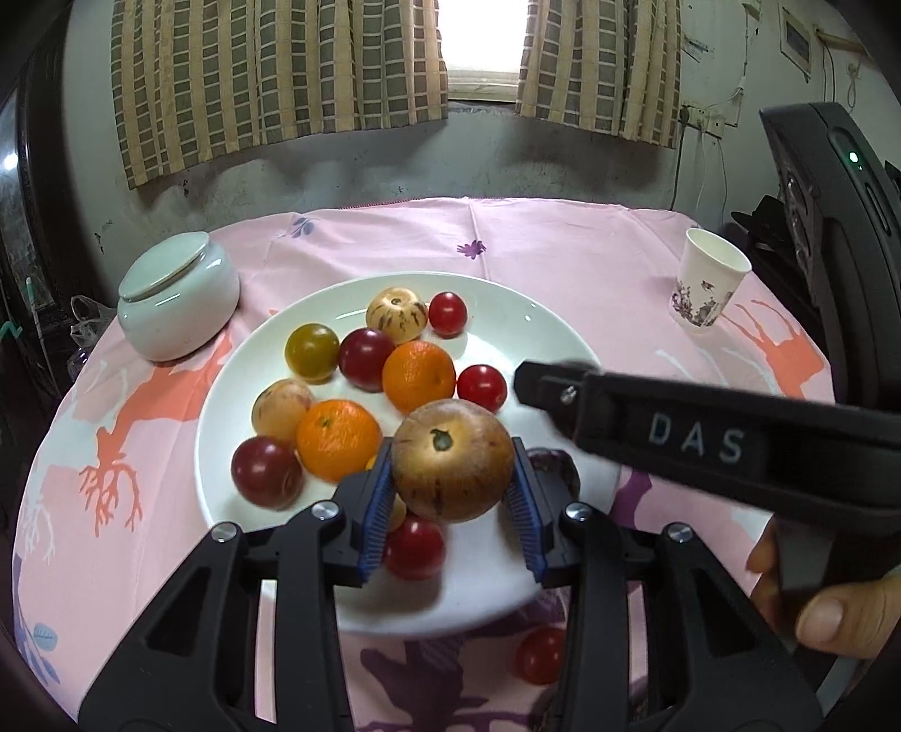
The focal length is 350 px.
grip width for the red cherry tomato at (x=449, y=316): 1.1 inches
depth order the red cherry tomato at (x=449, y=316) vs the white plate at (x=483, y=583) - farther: The red cherry tomato
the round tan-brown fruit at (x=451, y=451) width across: 1.5 inches
